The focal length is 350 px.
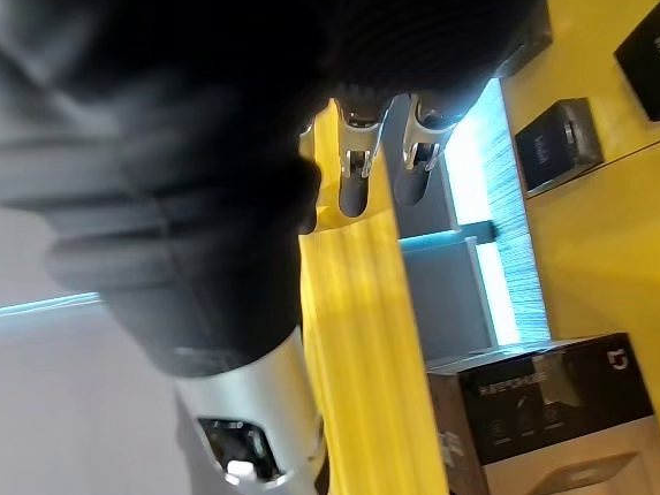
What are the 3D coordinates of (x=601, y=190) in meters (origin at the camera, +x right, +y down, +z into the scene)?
(0.345, -0.072, 0.444)

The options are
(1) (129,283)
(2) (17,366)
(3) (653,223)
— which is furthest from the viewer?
(2) (17,366)

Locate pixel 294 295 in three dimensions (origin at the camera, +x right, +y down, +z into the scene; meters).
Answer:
(-0.009, 0.012, 0.084)

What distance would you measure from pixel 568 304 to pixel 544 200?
160 mm

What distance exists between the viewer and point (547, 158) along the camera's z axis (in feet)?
1.646

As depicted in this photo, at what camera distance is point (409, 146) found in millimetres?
156

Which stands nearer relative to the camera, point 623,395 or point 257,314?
point 257,314

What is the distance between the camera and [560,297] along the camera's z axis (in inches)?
20.69

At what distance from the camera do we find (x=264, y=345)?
0.274ft

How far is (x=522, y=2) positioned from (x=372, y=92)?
3.2 centimetres

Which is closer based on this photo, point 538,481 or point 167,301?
point 167,301

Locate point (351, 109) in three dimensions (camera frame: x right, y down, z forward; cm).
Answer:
(0.8, -5.0, 12.9)

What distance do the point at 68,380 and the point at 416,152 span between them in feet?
3.270

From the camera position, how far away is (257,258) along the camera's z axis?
0.069 m

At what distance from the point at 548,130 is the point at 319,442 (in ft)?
1.773

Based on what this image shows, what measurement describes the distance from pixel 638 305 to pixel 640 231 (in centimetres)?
9.0

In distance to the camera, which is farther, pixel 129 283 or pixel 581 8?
pixel 581 8

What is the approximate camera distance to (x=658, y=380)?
40.2 cm

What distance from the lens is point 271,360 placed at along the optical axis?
8.7 cm

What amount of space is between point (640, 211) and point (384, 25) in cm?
48.7

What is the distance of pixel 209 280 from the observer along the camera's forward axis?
0.068m

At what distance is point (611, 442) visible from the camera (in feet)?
1.448

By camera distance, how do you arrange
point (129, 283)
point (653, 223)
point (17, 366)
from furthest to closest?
point (17, 366) > point (653, 223) > point (129, 283)
